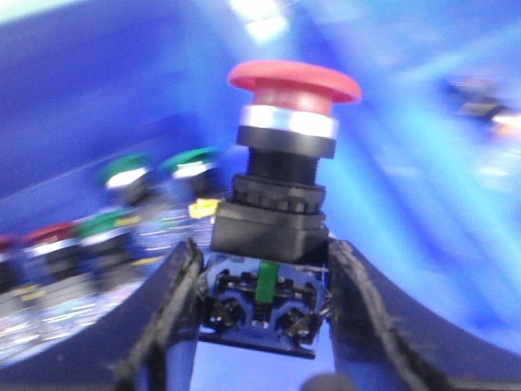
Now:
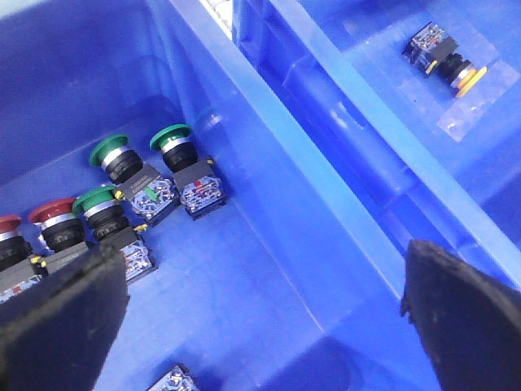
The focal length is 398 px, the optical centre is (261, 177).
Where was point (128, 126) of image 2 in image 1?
[139, 147]
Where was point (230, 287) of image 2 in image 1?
hidden
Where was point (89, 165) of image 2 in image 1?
[91, 188]
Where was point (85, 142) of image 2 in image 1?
[91, 161]
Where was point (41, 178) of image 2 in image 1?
[39, 197]
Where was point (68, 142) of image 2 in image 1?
[74, 160]
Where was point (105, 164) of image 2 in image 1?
[112, 187]
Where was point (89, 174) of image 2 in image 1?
[91, 197]
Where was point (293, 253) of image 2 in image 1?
hidden
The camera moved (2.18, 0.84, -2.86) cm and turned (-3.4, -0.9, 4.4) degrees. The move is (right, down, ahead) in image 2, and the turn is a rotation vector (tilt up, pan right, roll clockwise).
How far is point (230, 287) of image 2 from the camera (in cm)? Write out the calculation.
Match in image 1: hidden, so can't triangulate
Depth by eye: about 33.1 cm
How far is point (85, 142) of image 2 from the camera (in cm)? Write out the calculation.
Match in image 1: (91, 161)
Lens distortion: small
With the camera's turn undone = (91, 161) rotated by (3.4, 0.9, -4.4) degrees = (96, 150)
Parallax in x = 96 - 85 = 11 px
Pixels from centre = 96 - 261 = -165 px
Depth = (focal length * move right - pixels from centre * move ahead) / parallax = (398 * 2.18 - (-165) * (-2.86)) / 11 = (867.64 - 471.9) / 11 = 395.74 / 11 = 36.0 cm
